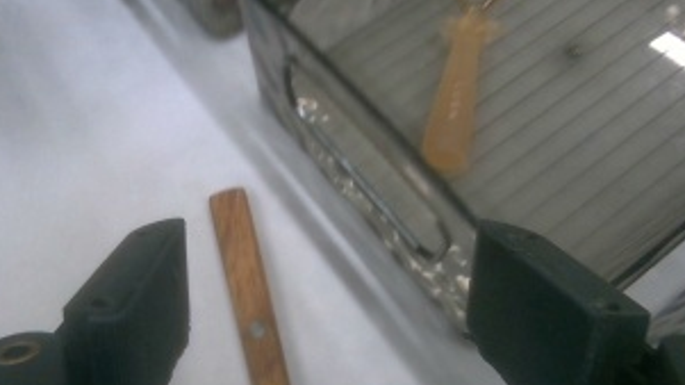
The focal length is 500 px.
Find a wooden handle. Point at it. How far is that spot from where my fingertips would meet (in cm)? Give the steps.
Where the fingertips would meet: pixel (322, 247), depth ≈ 11.2 cm
Wooden handle: pixel (228, 201), depth ≈ 20.7 cm
Ahead = object depth − fingertip depth = 20.7 − 11.2 = 9.5 cm
Right of the fingertips ≈ -3.2 cm
Down from the fingertips ≈ -1.4 cm
Straight-line distance = √(ahead² + right² + down²) = √(9.5² + (-3.2)² + (-1.4)²) = 10.1 cm
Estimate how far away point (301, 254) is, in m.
0.206
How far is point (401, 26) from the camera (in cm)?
24.1
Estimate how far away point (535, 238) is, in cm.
8.9
